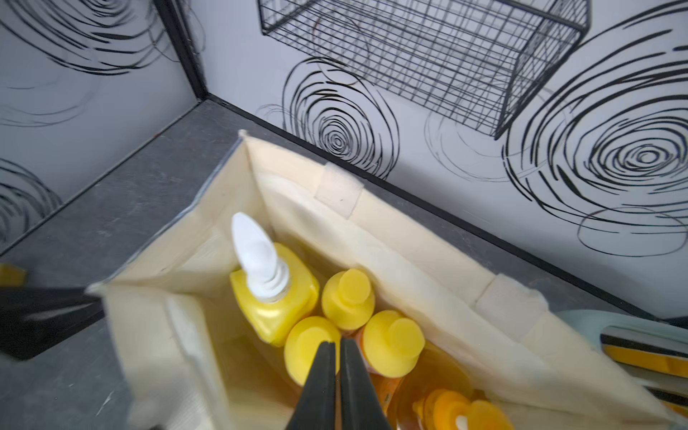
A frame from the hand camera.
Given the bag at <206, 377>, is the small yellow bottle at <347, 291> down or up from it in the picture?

up

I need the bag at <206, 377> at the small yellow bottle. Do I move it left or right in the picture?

right

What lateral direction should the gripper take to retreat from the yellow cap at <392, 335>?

left

